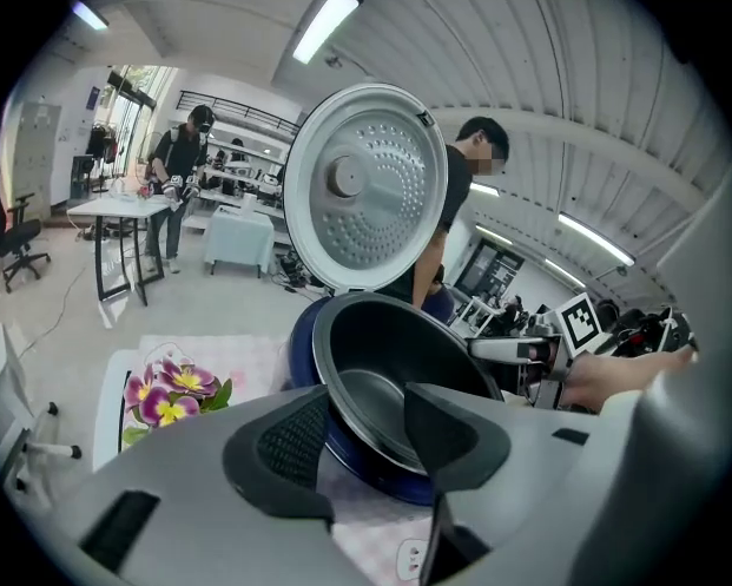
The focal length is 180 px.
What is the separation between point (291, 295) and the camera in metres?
1.967

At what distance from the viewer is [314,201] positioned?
16.7cm

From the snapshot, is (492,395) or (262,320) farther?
(262,320)

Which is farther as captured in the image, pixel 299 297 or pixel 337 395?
pixel 299 297

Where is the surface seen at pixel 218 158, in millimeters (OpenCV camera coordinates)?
(-2235, -2088, 1894)

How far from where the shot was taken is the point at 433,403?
68mm

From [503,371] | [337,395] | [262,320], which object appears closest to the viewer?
[337,395]

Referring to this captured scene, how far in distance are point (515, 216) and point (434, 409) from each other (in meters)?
4.775

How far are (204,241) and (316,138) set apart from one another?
2.009 m

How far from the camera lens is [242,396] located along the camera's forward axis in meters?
0.235

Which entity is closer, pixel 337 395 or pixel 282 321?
pixel 337 395

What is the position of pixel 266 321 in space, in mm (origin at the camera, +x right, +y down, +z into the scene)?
(-887, 251, 1471)

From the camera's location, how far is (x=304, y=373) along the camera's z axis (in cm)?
11.0

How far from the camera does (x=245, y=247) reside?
166.2 cm

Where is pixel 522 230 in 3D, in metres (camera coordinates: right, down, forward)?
(3.761, -1.529, 3.405)

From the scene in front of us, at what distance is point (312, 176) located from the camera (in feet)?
0.493

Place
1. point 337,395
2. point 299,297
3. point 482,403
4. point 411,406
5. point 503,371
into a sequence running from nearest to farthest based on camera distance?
1. point 482,403
2. point 411,406
3. point 337,395
4. point 503,371
5. point 299,297

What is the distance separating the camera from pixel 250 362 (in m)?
0.295

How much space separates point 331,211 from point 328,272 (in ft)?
0.236

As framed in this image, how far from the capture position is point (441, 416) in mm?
63

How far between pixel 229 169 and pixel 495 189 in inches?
162.98

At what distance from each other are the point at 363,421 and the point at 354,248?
200 mm

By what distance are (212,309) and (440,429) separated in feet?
5.821
